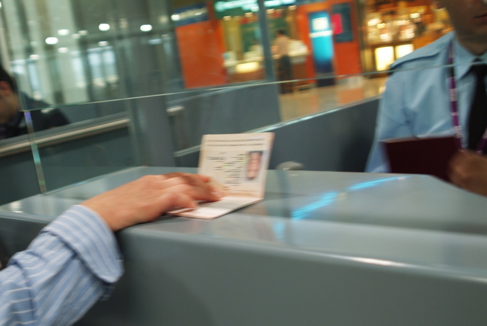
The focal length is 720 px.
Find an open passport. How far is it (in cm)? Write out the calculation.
Location: (232, 171)
Opposite edges: (200, 217), (261, 132)
Span in pixels = sqrt((261 - 200)^2 + (217 - 132)^2) = 105 px
Real span ≈ 16.5 cm
Depth = focal length * real span / span in pixels = 720 * 16.5 / 105 = 113.1 cm
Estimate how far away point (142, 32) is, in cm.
119.2
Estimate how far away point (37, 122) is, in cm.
150.0
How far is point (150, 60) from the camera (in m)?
1.189
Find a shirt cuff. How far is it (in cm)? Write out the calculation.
Location: (89, 241)
Opposite edges: (63, 213), (120, 275)
Span in pixels = sqrt((120 - 63)^2 + (275 - 213)^2) = 84 px
Real span ≈ 12.4 cm
Depth = focal length * real span / span in pixels = 720 * 12.4 / 84 = 106.3 cm
